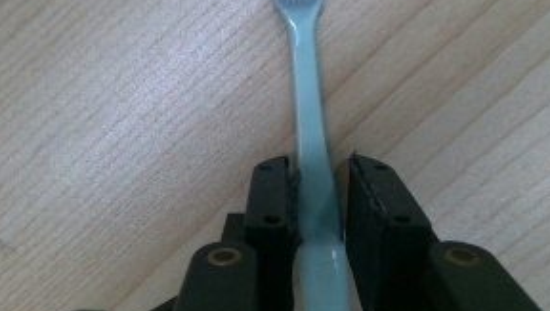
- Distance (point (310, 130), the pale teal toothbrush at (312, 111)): 5 mm
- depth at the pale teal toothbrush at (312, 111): 105 mm
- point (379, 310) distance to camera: 77 mm
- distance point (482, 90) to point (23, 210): 127 mm
